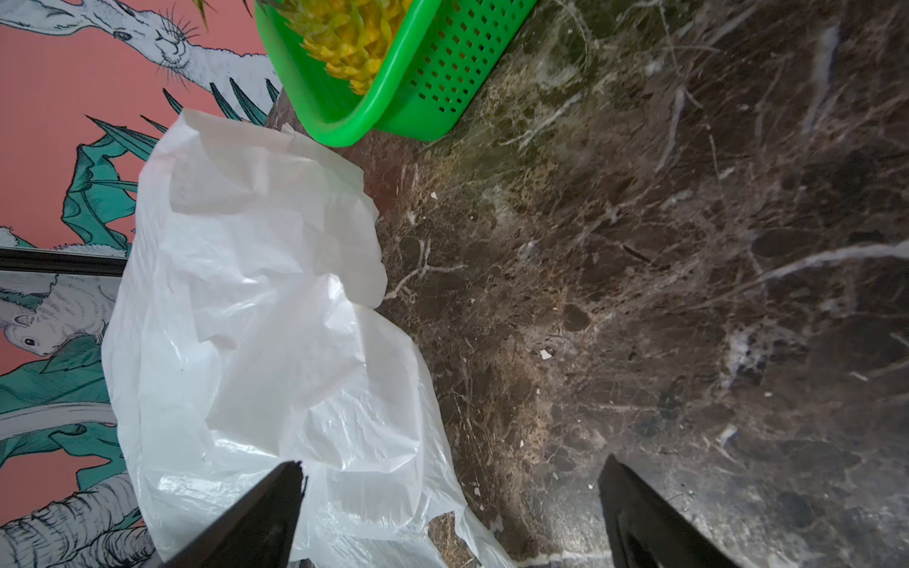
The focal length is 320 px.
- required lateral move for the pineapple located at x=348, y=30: Left
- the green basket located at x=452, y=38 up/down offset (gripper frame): 5.2 inches up
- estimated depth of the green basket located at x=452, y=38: 7.9 inches
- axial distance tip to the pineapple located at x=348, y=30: 6.8 inches
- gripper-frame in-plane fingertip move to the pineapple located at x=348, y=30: 2.5 inches left and 5.3 inches up
